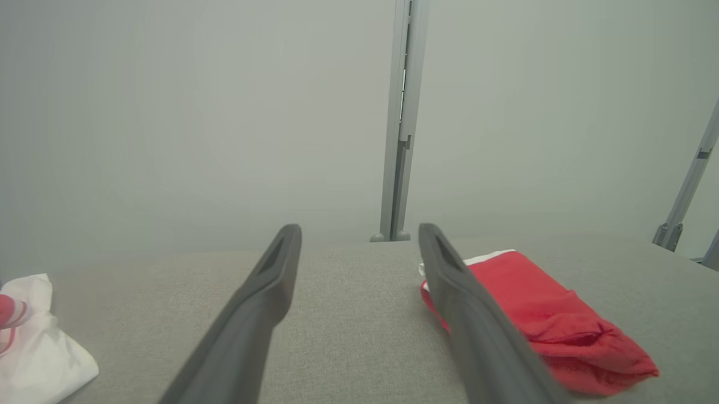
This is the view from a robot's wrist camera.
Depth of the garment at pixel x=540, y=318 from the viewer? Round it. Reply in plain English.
It's 10 inches away.

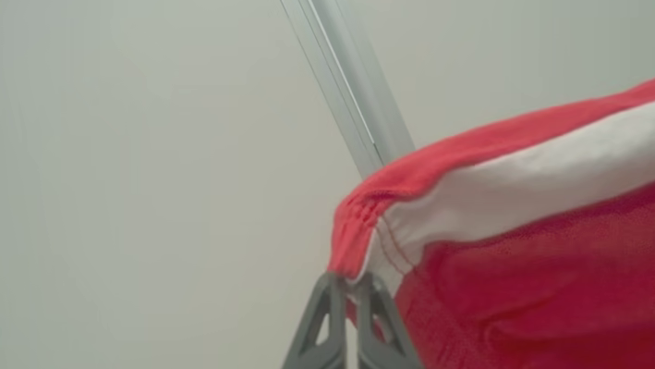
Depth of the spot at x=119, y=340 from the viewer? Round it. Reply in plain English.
It's 16 inches away.

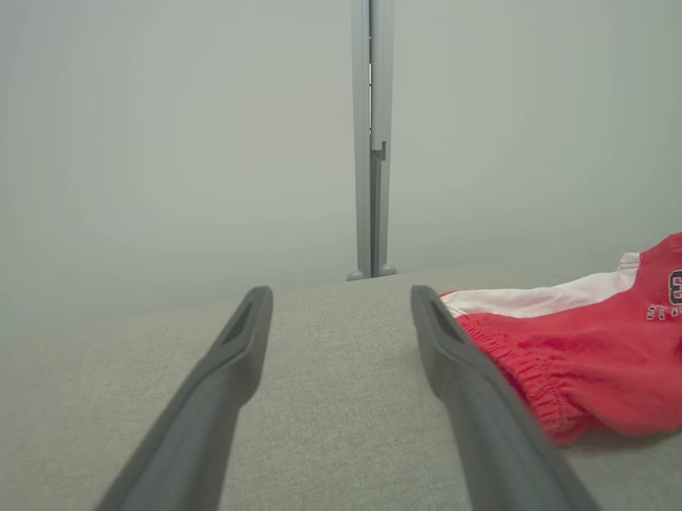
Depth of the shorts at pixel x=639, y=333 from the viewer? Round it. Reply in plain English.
It's 10 inches away.

